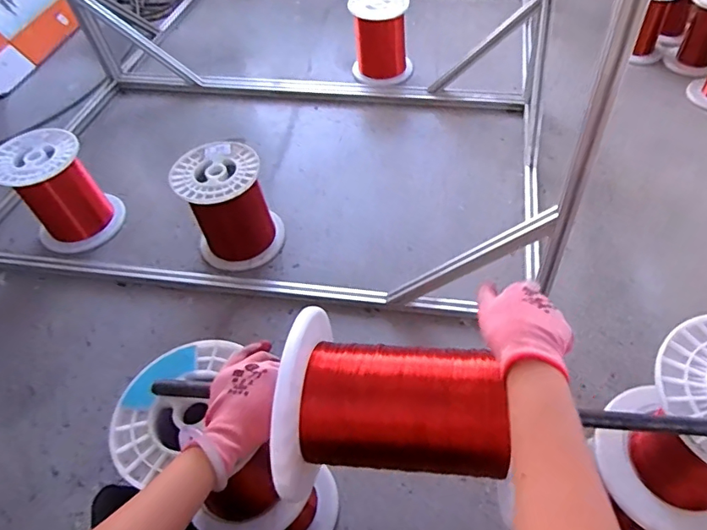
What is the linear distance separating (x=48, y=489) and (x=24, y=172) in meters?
0.680

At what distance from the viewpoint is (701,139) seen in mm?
1386

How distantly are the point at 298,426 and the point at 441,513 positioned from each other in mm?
480

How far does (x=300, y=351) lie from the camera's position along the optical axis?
47.7cm

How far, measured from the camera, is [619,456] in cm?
65.6

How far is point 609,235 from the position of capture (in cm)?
119.4

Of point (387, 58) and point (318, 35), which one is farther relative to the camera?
point (318, 35)

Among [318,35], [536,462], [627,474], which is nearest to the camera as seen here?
[536,462]

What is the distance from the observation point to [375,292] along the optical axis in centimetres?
112.7

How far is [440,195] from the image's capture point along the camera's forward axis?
4.418ft

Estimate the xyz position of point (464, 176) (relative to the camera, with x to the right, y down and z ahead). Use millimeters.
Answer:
(312, -248, 1368)

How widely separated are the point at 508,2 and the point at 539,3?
673mm

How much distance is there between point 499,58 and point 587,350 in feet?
3.093

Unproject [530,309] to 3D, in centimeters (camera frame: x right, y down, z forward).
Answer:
(15.1, 3.8, 41.2)

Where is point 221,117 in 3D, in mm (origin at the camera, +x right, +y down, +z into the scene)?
(-423, -480, 1675)

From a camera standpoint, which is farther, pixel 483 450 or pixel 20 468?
pixel 20 468

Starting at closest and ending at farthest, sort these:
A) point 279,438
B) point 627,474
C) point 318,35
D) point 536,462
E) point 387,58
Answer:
point 536,462
point 279,438
point 627,474
point 387,58
point 318,35

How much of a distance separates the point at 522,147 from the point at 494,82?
286 mm

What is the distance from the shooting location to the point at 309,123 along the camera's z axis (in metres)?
1.600

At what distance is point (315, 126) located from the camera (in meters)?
1.590

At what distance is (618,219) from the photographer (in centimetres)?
119.6

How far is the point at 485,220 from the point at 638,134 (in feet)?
1.985

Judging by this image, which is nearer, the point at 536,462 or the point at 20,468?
the point at 536,462
